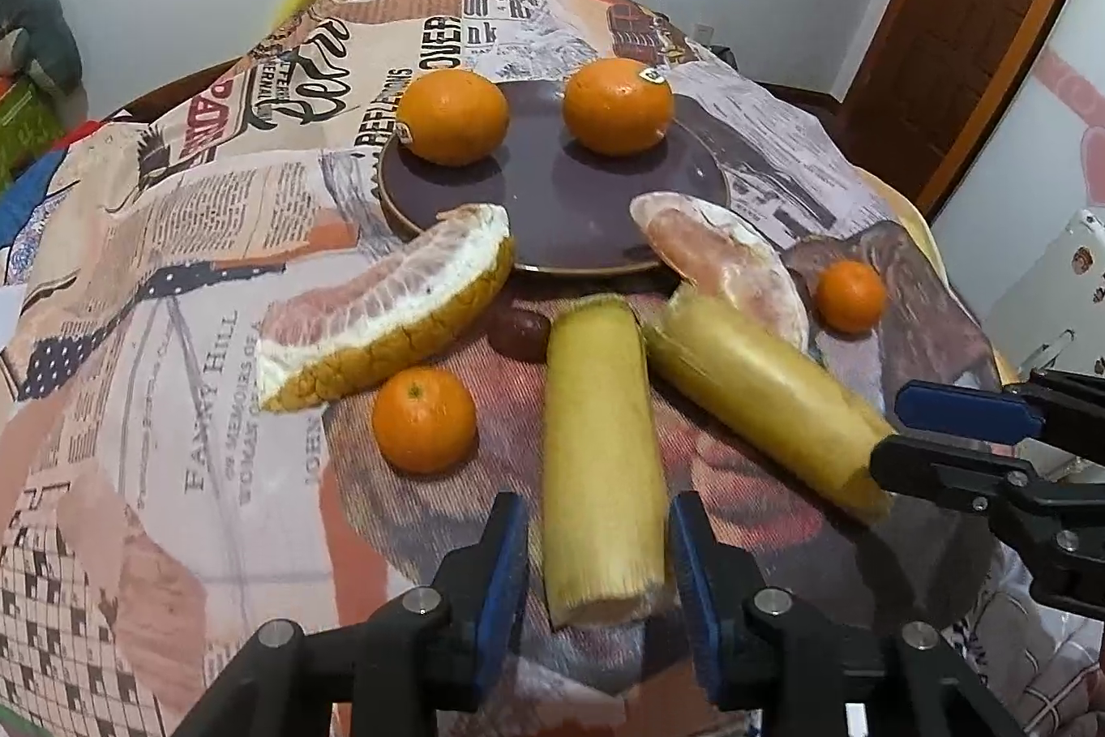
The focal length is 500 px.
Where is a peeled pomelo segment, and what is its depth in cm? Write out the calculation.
Pixel: (724, 256)
Opposite edges: (643, 194), (809, 325)
Size in pixels = √((809 - 643)² + (325 - 194)²) = 211 px
Physical size ≈ 9.2 cm
Depth = focal length × physical size / size in pixels = 500 × 9.2 / 211 = 21.8 cm
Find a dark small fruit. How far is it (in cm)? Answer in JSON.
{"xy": [521, 333], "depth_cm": 18.4}
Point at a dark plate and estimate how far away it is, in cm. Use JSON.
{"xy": [554, 216], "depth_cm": 24.4}
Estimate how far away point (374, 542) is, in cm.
13.5
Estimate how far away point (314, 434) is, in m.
0.15
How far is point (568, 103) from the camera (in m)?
0.26
